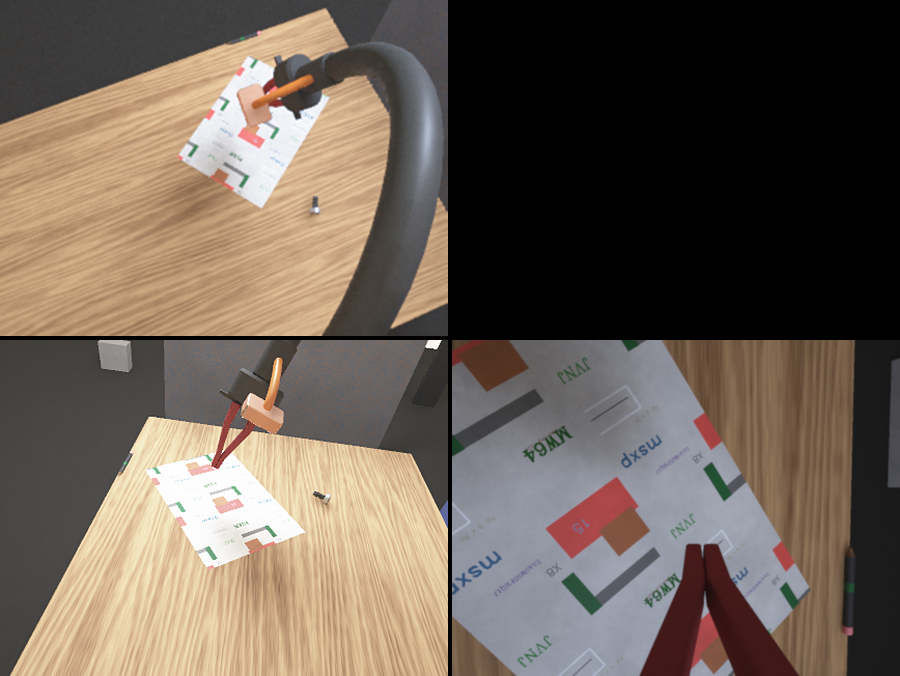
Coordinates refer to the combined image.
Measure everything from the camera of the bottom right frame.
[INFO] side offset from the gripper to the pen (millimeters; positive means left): -151
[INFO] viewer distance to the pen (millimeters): 287
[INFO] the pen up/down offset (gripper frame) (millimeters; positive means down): 110
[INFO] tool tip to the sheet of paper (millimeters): 92
